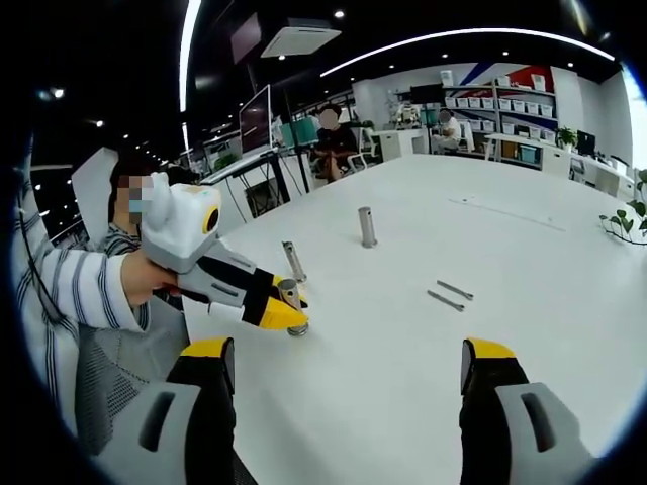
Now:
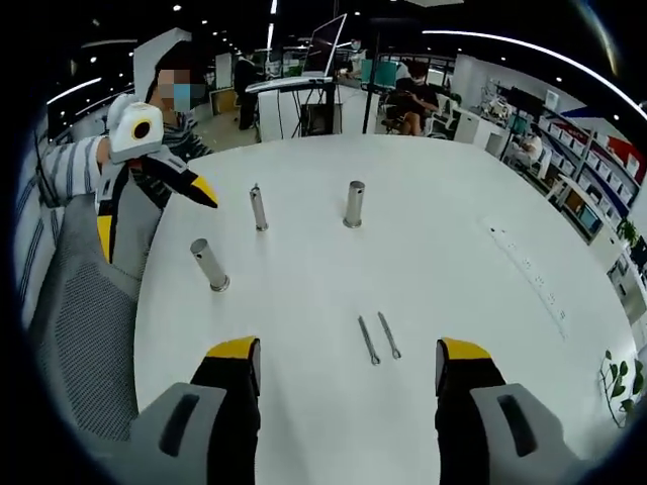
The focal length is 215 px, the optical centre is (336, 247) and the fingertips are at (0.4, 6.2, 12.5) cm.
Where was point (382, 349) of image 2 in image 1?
[458, 299]
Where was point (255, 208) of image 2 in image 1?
[292, 262]
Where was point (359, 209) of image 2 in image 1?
[372, 229]
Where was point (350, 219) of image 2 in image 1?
[368, 240]
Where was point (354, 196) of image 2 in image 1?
[366, 218]
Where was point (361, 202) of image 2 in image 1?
[371, 222]
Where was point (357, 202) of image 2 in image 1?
[369, 223]
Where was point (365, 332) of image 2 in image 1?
[438, 297]
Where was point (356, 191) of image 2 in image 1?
[366, 213]
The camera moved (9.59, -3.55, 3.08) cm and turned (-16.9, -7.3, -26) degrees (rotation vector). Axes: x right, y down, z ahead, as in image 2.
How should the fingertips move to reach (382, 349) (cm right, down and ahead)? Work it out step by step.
Match in image 1: (458, 299)
Lens distortion: too large to triangulate
Estimated depth ~ 18.3 cm
Right of the camera ~ 4.4 cm
Down from the camera ~ 9.6 cm
Offset = (right, down, depth) - fingertips = (4.4, 9.6, 18.3) - (0.4, 6.2, 12.5) = (4.0, 3.4, 5.8) cm
Is that point where the fingertips would close? no
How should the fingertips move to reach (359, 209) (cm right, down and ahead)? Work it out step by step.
Match in image 1: (372, 229)
Lens distortion: small
Corrected for the turn = (372, 229) rotated by (16.9, 7.3, 26) degrees = (423, 189)
Parallax in x = 423 - 359 = 64 px
Pixels from centre = 423 - 336 = 87 px
Depth = (focal length * move right - pixels from centre * move ahead) / parallax = (215 * 9.59 - 87 * 3.08) / 64 = (2061.85 - 267.96) / 64 = 1793.89 / 64 = 28.0 cm
Right of the camera = (x - centre x) * depth / focal length = (359 - 336) * 28.0 / 215 = 3.0 cm
Down from the camera = (y - centre y) * depth / focal length = (209 - 247) * 28.0 / 215 = -4.9 cm
Offset = (right, down, depth) - fingertips = (3.0, -4.9, 28.0) - (0.4, 6.2, 12.5) = (2.6, -11.1, 15.5) cm
Is that point where the fingertips would close? no
